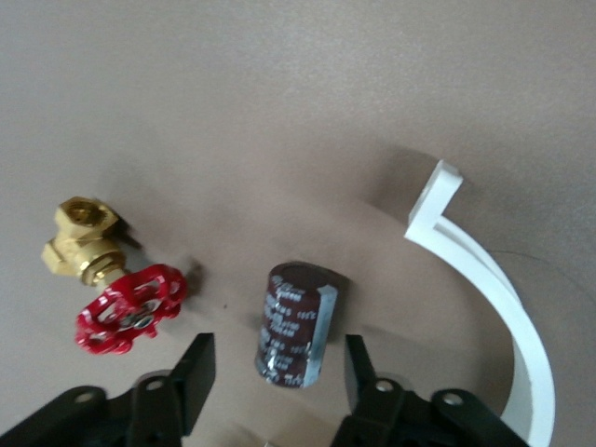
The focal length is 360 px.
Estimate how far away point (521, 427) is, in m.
0.137
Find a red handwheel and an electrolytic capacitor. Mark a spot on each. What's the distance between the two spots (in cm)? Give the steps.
Red handwheel: pixel (111, 287), depth ≈ 14.7 cm
Electrolytic capacitor: pixel (297, 323), depth ≈ 13.8 cm
Gap across the image ≈ 7.7 cm
Depth gap = 14.7 - 13.8 = 0.9 cm
Total distance = sqrt(gap across the image^2 + depth gap^2) = sqrt(7.7^2 + 0.9^2) = 7.8 cm
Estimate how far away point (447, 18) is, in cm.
12.1
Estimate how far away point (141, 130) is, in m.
0.167
